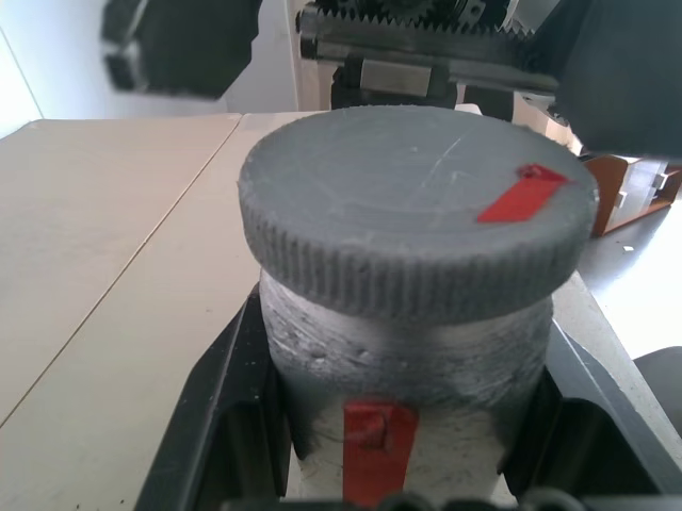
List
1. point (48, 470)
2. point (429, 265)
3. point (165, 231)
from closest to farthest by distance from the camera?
point (429, 265), point (48, 470), point (165, 231)

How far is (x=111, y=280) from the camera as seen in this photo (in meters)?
0.37

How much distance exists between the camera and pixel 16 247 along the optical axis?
0.42 metres

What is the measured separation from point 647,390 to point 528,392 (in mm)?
234

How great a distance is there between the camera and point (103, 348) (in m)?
0.30

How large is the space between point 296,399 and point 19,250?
0.47m

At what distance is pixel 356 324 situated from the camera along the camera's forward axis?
5.3cm

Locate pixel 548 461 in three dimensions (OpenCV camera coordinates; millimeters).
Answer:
(31, 31, 63)

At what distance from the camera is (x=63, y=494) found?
0.728ft

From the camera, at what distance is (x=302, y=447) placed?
71mm

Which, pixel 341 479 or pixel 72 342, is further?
pixel 72 342

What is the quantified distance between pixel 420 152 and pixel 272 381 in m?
0.04

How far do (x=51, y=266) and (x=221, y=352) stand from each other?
0.41 m

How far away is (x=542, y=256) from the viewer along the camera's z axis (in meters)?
0.05

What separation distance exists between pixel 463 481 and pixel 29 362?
0.34 metres

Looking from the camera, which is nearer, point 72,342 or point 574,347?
point 574,347

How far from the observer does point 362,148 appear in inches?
2.45

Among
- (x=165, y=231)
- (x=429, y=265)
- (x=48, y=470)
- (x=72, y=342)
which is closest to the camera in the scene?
(x=429, y=265)

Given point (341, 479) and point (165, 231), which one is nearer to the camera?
point (341, 479)

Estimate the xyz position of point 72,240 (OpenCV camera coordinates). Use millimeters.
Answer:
(-278, -18, 424)

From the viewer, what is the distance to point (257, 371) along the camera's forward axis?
6.3 centimetres

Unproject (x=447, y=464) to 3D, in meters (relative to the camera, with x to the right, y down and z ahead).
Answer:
(0.016, 0.032, 0.064)
